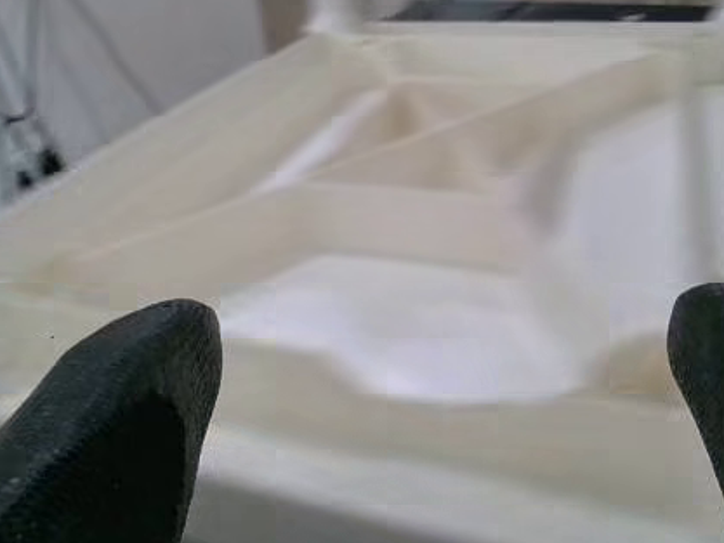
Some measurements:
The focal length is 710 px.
Please report the distance between the lens and point (190,443). Report lengths in inches.
3.4 in
Tell me the distance from the viewpoint to point (158,457). Report lengths in inches.
3.1 in
How far from the camera would you say point (721,304) is in inches?
3.5 in
For this image, is point (356,13) less than 9 in away from the camera?
no
Based on this photo, what's the distance between point (356,13) and point (190,443) in inches?
22.2 in
